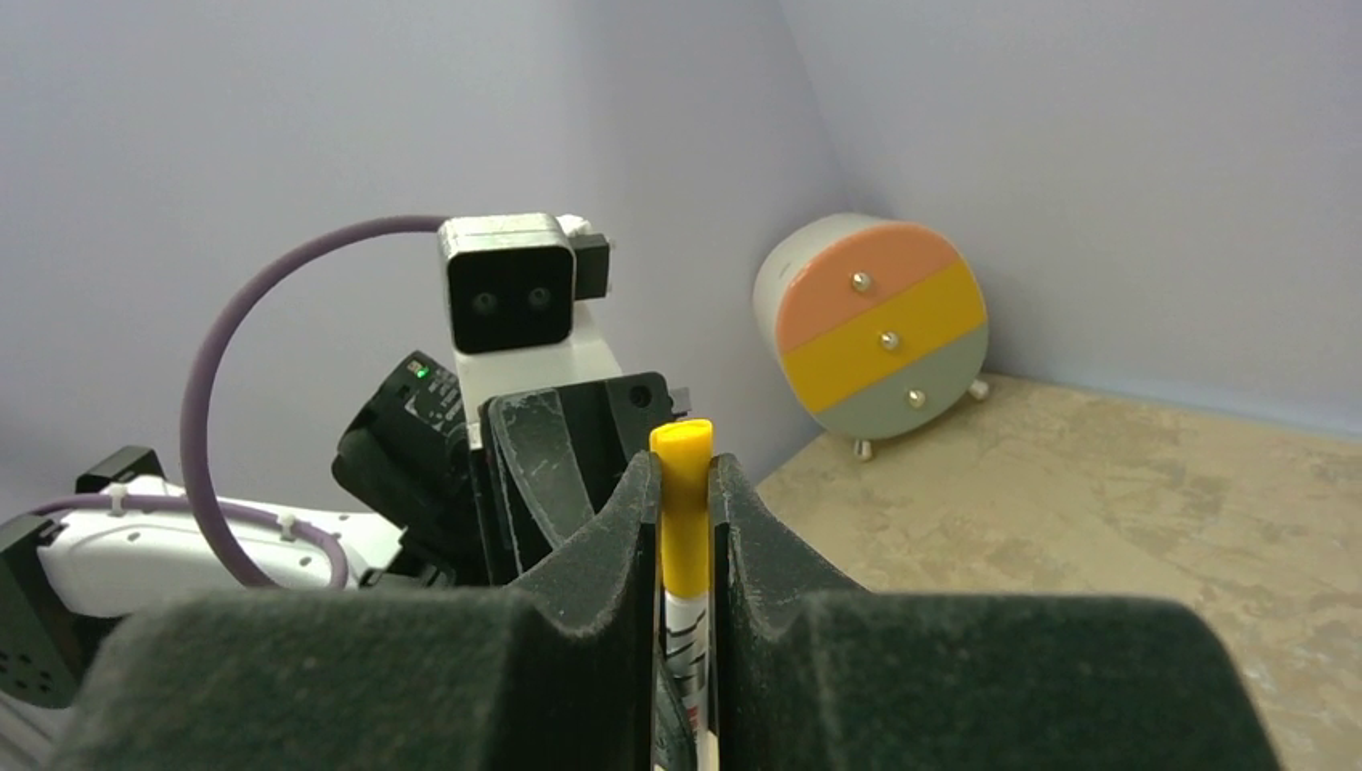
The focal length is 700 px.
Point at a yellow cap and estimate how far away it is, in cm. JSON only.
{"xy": [678, 440], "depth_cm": 14.0}
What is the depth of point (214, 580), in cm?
34.4
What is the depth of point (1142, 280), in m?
0.653
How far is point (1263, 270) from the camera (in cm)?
56.1
